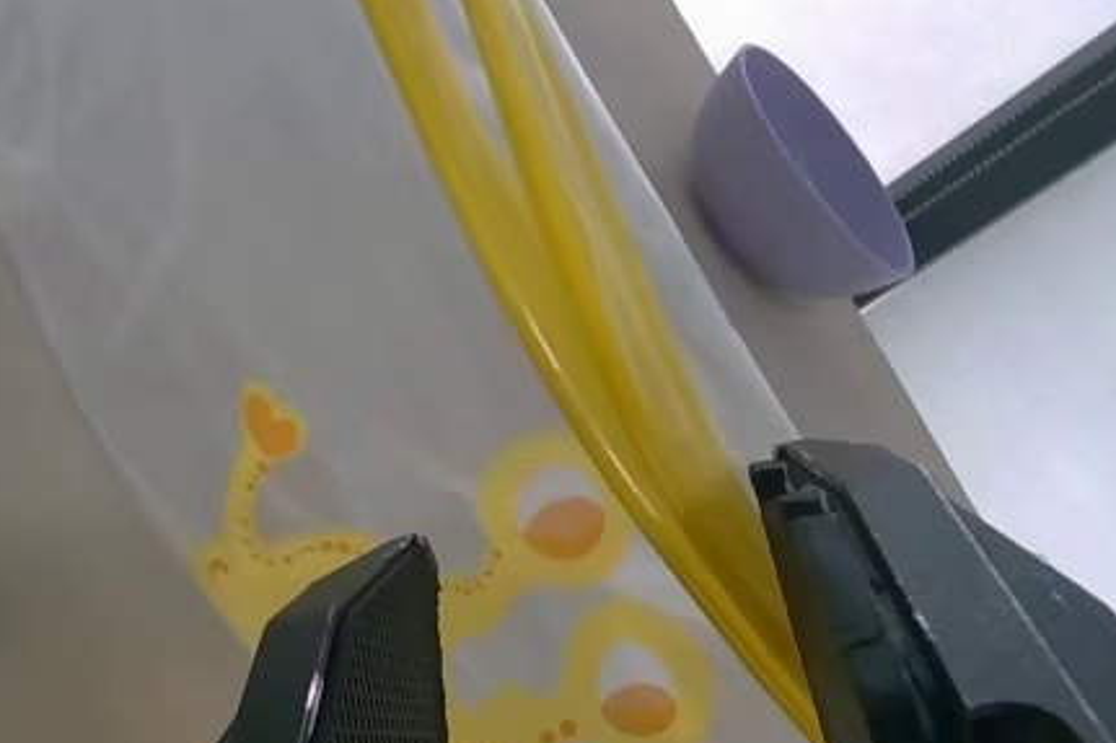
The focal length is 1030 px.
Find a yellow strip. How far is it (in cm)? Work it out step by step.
Location: (555, 244)
Opposite edges: (508, 312), (637, 251)
Span in the image = √((637 − 508)² + (312 − 251)²) = 143 px
True span ≈ 1.3 cm
Depth = focal length × true span ÷ span in the image = 1030 × 1.3 ÷ 143 = 9.4 cm
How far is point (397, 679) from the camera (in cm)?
8.6
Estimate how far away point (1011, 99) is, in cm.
76.9
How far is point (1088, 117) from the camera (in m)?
0.722
